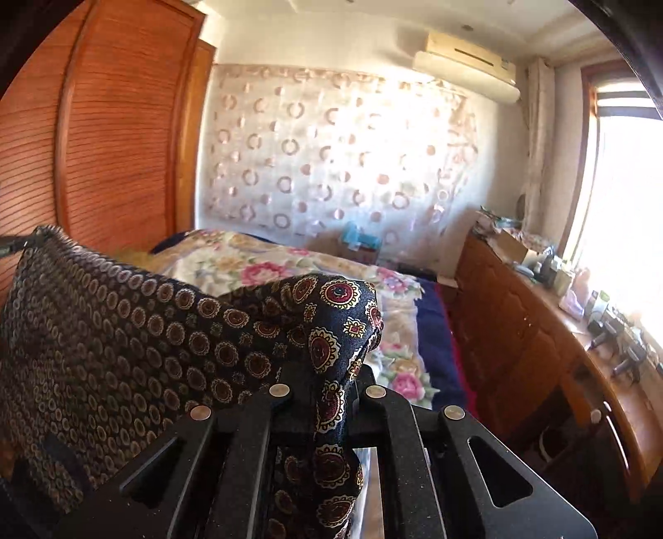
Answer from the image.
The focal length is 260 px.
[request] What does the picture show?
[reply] A black gripper holds a dark patterned cloth in a bright bedroom with a bed, wooden furniture, a wall-mounted air conditioner and a window.
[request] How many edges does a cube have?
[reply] A cube has twelve edges.
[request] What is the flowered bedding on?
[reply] The bed.
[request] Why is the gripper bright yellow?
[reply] The gripper is black, not yellow.
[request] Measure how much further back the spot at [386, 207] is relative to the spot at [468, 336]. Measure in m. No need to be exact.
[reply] 0.4
